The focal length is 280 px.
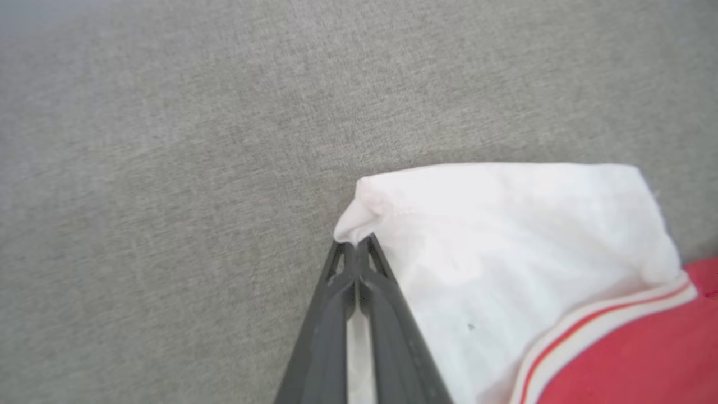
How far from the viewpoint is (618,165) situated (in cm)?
12.6

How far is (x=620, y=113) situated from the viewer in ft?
0.469

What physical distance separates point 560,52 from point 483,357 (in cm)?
16.2

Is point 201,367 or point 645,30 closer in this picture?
point 201,367

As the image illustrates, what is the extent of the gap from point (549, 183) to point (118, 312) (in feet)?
0.684

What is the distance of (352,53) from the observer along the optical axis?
0.144 meters

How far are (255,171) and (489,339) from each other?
0.428ft

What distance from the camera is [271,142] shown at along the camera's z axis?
0.443 feet

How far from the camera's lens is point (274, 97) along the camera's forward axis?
0.455ft

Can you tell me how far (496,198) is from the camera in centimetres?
12.4

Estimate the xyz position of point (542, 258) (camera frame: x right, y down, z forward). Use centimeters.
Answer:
(8.4, 3.2, 12.2)

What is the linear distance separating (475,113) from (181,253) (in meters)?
0.158

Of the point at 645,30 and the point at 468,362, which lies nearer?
the point at 468,362

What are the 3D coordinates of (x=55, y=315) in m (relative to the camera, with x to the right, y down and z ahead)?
(-0.145, 0.061, 0.123)

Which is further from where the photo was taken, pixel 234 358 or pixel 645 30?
pixel 645 30

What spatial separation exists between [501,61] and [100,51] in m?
0.216

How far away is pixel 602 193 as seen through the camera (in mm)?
123

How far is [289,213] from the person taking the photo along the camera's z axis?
0.426ft

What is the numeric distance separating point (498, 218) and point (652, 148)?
0.338 ft

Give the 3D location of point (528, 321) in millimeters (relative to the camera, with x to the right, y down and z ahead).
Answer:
(77, 59, 119)

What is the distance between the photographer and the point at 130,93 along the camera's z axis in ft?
0.454
